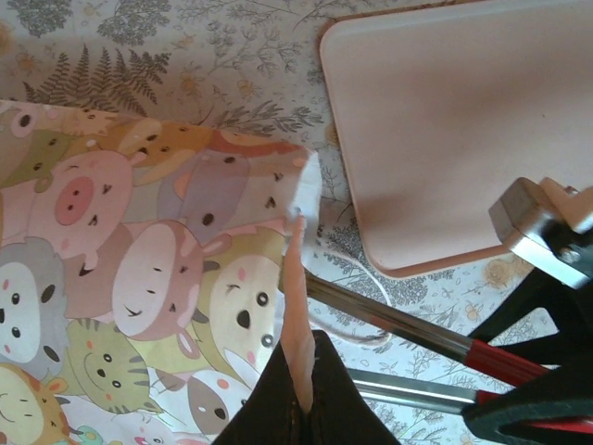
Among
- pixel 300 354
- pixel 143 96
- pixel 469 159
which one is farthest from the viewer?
pixel 469 159

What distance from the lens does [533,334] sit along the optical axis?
0.374 meters

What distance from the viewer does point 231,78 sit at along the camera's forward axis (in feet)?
1.196

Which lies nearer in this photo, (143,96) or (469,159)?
(143,96)

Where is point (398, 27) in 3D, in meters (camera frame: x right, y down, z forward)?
(0.109, -0.209, 0.385)

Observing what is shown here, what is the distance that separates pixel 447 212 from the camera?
0.373 metres

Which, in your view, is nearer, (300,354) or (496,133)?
(300,354)

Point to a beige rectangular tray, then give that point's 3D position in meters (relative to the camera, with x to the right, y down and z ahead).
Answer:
(455, 120), at (0.169, -0.108, 0.383)

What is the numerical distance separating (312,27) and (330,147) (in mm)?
131

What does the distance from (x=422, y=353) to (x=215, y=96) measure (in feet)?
1.085

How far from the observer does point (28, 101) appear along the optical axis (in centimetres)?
34.3

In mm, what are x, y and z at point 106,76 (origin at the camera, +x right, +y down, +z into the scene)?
(-188, -143, 352)

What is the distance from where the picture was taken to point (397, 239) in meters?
0.365

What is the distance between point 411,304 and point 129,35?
0.391m

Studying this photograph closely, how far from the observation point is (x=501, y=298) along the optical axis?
0.374 m

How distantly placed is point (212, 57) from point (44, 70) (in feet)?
0.528

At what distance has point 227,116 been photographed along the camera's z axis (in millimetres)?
361

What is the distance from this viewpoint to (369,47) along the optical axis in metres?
0.380
